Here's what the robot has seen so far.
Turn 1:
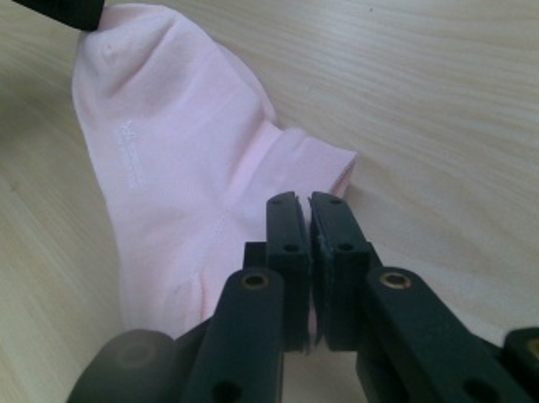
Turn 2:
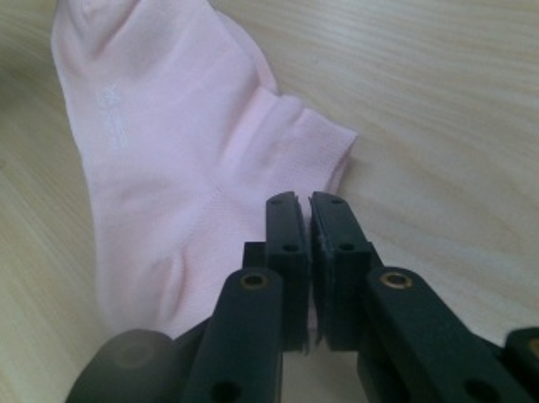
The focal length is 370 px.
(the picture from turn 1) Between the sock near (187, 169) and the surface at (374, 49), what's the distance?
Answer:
around 11.3 centimetres
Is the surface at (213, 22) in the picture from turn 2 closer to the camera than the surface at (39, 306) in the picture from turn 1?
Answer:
no
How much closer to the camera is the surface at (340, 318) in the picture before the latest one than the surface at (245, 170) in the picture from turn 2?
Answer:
4.9 centimetres
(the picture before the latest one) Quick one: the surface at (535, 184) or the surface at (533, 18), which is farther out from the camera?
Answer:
the surface at (533, 18)
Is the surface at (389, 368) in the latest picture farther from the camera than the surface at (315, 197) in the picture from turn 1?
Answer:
no
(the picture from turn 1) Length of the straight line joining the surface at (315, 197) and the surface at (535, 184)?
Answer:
around 9.1 centimetres
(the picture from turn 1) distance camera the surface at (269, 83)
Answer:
around 19.2 centimetres
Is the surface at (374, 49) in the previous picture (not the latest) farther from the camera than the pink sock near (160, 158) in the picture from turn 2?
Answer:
yes
